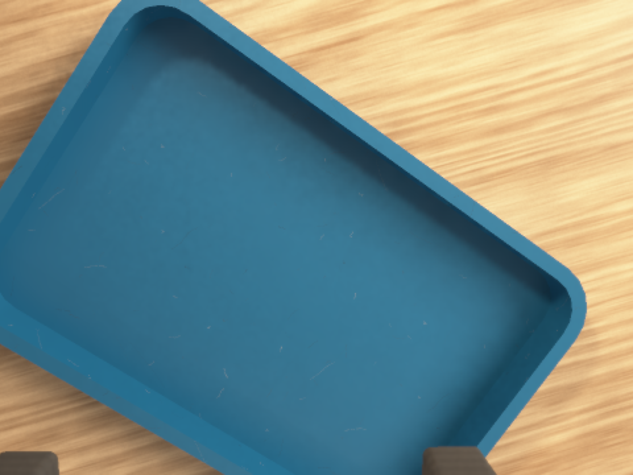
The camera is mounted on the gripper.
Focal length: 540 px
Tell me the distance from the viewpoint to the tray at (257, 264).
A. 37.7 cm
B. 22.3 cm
B

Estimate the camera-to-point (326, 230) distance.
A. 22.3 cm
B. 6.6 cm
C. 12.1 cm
A

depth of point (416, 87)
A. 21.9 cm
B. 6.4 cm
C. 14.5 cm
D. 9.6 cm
A

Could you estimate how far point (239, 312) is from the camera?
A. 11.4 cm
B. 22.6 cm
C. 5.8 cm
B

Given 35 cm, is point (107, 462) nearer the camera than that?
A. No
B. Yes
B

